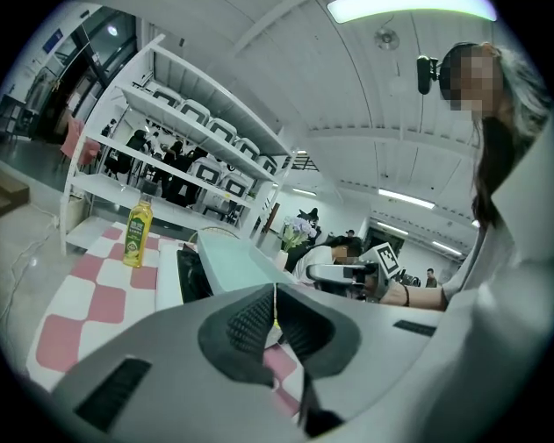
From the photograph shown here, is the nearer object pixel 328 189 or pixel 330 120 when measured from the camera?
pixel 330 120

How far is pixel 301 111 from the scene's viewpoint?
75.98 inches

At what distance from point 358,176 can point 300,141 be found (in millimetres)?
1817

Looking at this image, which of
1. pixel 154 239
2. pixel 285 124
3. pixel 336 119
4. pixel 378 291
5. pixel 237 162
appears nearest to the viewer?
pixel 378 291

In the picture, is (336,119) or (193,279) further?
(336,119)

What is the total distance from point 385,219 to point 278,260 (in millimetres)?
4959

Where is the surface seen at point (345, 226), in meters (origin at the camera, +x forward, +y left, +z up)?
(4.020, -2.214, -0.172)

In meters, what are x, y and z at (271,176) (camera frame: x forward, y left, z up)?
(1.552, 0.063, 0.541)

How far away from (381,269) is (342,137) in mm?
2478

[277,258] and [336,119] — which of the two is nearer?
[277,258]

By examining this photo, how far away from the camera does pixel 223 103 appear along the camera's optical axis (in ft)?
3.368

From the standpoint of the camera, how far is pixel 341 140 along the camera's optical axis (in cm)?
215.9

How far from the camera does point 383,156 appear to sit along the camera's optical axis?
1.924 m

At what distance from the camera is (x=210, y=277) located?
18.4 centimetres

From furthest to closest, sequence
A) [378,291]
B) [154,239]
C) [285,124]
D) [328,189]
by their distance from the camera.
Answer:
[328,189] → [285,124] → [154,239] → [378,291]

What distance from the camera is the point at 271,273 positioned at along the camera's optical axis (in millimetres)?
291

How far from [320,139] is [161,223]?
2749 mm

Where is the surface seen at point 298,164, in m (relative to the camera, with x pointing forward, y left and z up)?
(5.008, -0.839, 2.276)

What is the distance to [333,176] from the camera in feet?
11.475

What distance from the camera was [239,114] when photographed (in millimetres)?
1159

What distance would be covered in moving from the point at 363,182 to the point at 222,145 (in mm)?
3495

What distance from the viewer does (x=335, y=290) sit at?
0.611 feet

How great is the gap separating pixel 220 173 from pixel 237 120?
658mm
